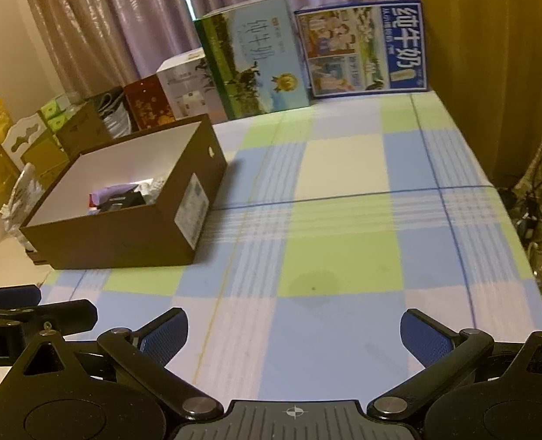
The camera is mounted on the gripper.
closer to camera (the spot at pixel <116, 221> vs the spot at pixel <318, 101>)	the spot at pixel <116, 221>
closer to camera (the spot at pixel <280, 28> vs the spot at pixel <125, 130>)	the spot at pixel <280, 28>
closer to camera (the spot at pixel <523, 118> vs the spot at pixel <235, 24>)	the spot at pixel <235, 24>
